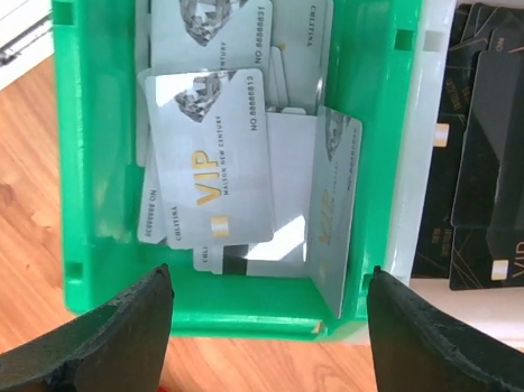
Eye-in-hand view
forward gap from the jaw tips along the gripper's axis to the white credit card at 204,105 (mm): 102
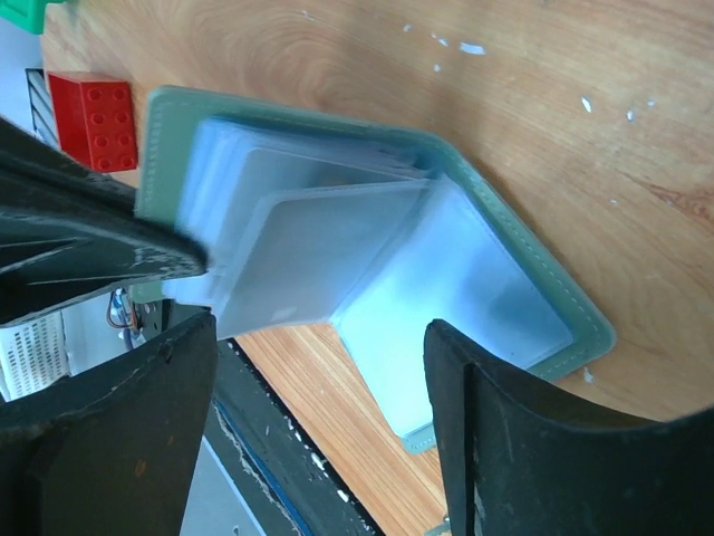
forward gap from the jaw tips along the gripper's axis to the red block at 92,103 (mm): 215
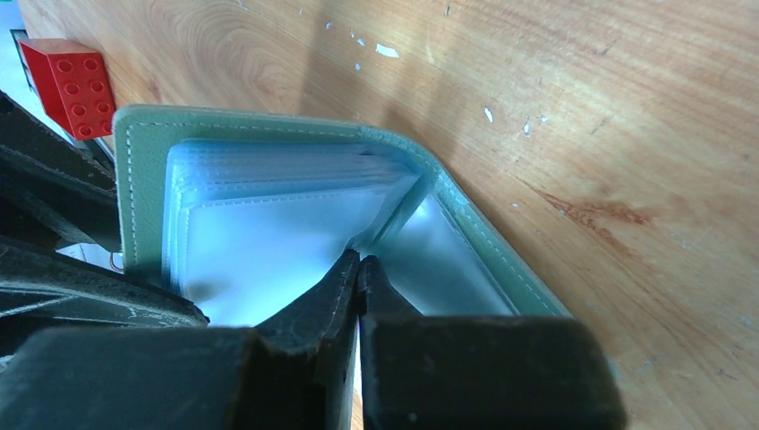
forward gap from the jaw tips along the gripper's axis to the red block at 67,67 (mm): 178
